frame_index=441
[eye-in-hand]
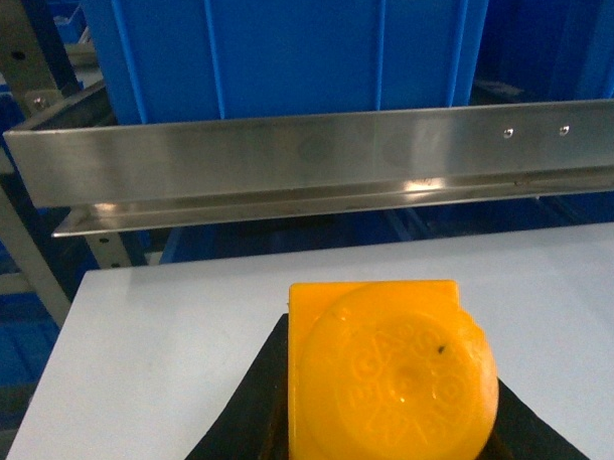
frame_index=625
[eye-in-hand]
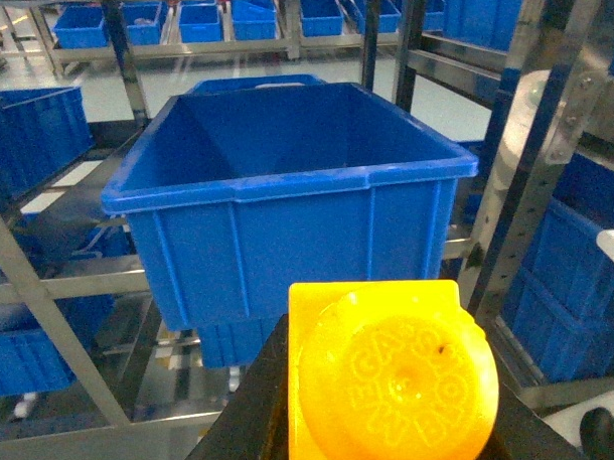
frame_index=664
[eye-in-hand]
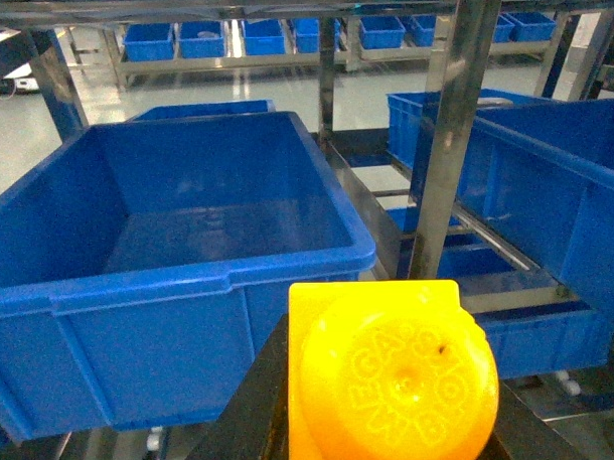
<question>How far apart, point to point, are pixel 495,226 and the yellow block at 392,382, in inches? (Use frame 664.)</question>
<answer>Somewhere around 27.6 inches.</answer>
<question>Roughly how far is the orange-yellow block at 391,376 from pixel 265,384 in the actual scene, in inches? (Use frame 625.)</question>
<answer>Approximately 0.9 inches.</answer>
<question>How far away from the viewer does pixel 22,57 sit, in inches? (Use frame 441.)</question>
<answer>That's 16.5 inches.</answer>
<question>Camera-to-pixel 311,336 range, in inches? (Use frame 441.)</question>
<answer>About 2.7 inches from the camera.</answer>
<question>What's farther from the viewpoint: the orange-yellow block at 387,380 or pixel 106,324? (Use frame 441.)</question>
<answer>Pixel 106,324, I'd say.</answer>
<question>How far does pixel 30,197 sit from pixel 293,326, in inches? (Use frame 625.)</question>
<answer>Close to 39.1 inches.</answer>
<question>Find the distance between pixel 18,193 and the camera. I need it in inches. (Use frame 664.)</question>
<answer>Estimated at 17.6 inches.</answer>
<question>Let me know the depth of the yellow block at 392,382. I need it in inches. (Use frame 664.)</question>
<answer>2.4 inches, roughly.</answer>
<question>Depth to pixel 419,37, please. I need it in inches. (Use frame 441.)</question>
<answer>Its depth is about 13.0 inches.</answer>
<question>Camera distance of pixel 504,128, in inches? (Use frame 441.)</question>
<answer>It's roughly 14.7 inches from the lens.</answer>
